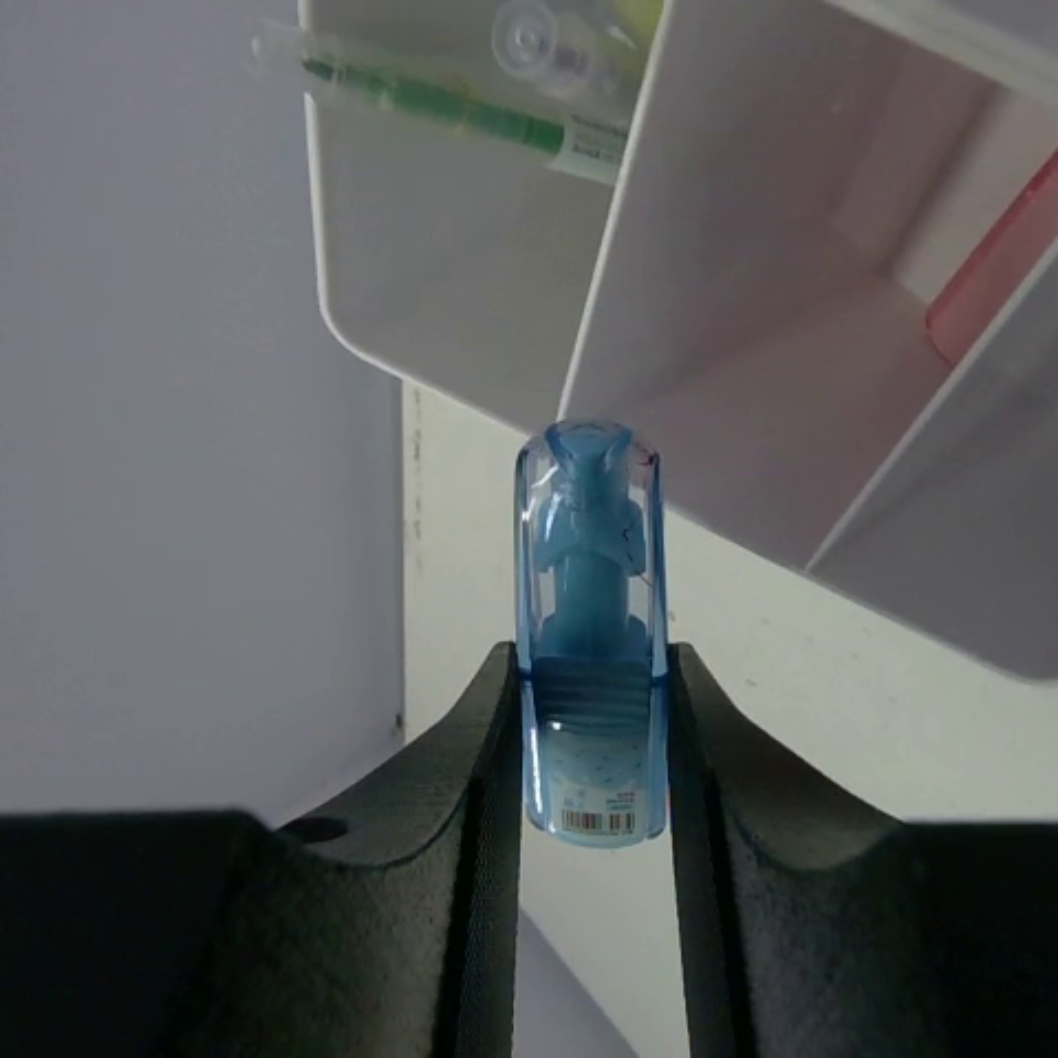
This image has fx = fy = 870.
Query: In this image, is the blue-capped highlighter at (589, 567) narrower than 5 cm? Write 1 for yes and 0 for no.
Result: 1
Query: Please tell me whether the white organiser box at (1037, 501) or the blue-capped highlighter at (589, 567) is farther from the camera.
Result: the white organiser box
